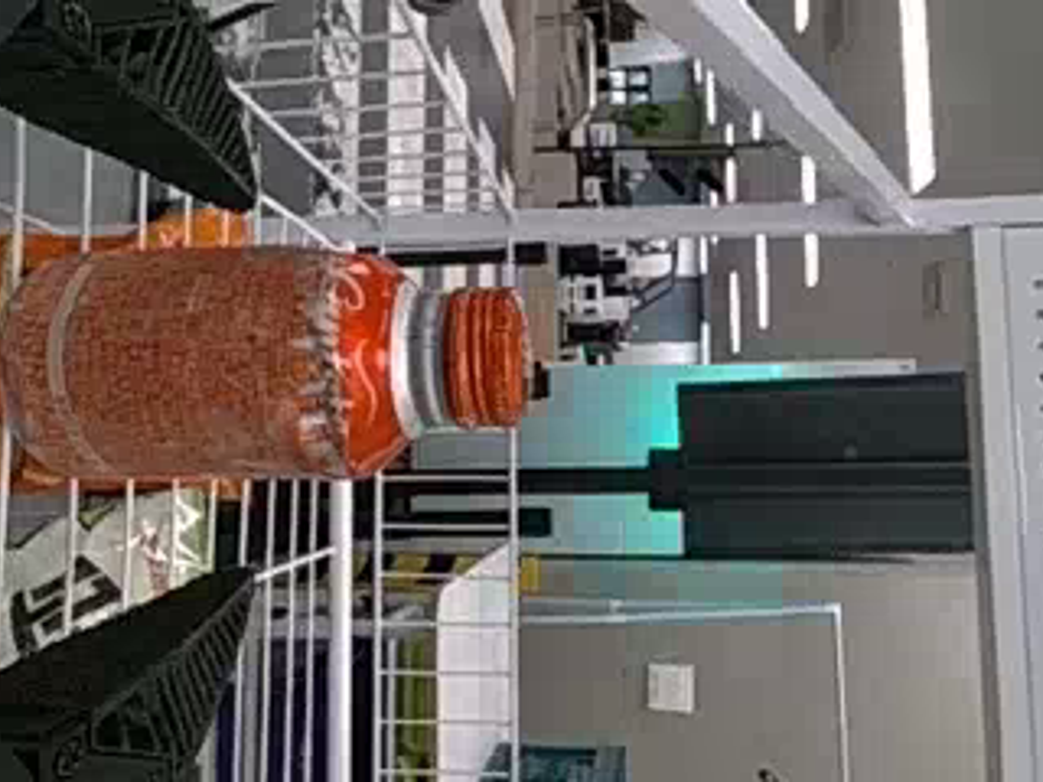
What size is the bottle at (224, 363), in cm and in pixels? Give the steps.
Real size ≈ 12.9 cm
Opposite edges: (1, 363), (526, 363)
Size in pixels = 526 - 1 = 525 px
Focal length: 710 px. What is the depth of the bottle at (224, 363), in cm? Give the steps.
Depth = focal length * real size / size in pixels = 710 * 12.9 / 525 = 17.4 cm
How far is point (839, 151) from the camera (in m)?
0.275
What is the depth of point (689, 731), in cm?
191.6
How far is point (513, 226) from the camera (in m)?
0.396
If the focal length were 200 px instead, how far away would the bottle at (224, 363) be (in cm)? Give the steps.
Depth = focal length * real size / size in pixels = 200 * 12.9 / 525 = 4.9 cm
